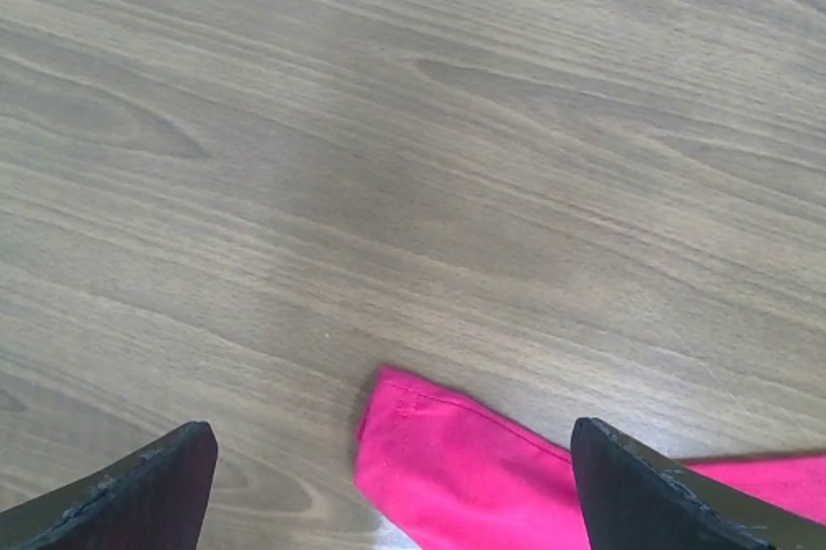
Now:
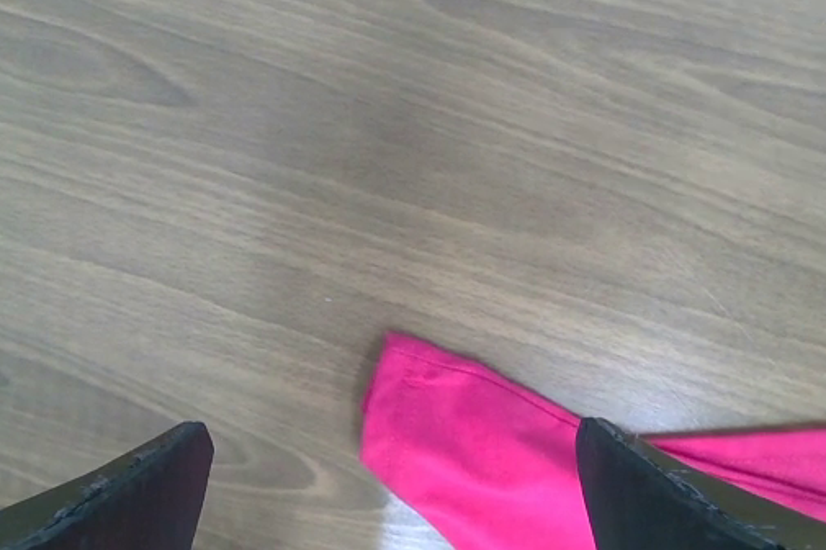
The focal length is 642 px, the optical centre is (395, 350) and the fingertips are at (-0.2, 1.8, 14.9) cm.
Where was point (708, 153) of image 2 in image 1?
[672, 208]
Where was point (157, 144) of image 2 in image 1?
[173, 192]
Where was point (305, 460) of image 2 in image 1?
[303, 485]
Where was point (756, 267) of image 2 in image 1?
[717, 311]
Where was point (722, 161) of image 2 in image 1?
[684, 215]
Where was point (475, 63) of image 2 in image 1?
[463, 124]
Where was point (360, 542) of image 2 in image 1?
out of view
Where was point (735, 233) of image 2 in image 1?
[697, 279]
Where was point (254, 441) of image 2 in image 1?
[255, 466]
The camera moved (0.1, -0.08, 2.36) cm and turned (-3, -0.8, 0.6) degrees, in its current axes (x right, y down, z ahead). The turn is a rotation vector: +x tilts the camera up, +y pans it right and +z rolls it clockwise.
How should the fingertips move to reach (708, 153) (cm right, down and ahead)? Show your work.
Same point in image 1: (672, 208)
Lens distortion: small, but there's too little parallax to triangulate reliably
Estimated depth ≈ 25.7 cm
Right of the camera ≈ 12.7 cm
Down from the camera ≈ -8.0 cm
Offset = (right, down, depth) - fingertips = (12.7, -8.0, 25.7) - (-0.2, 1.8, 14.9) = (12.9, -9.8, 10.8) cm
Would the fingertips close on that exact spot? no
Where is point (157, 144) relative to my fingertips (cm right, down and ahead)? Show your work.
Same point in image 1: (173, 192)
Lens distortion: small
Corrected for the turn = (173, 192) rotated by (3, 0.8, -0.6) degrees = (178, 159)
Shift in x = 178 - 157 = 21 px
Pixels from centre = 178 - 395 = -217 px
Depth = (focal length · move right - pixels from centre · move ahead) / shift = (642 · 0.1 - (-217) · 2.36) / 21 = (64.2 - (-512.12)) / 21 = 576.32 / 21 = 27.4 cm
Right of the camera = (x - centre x) · depth / focal length = (157 - 395) · 27.4 / 642 = -10.2 cm
Down from the camera = (y - centre y) · depth / focal length = (144 - 350) · 27.4 / 642 = -8.8 cm
Offset = (right, down, depth) - fingertips = (-10.2, -8.8, 27.4) - (-0.2, 1.8, 14.9) = (-10.0, -10.6, 12.5) cm
Would the fingertips close on that exact spot? no
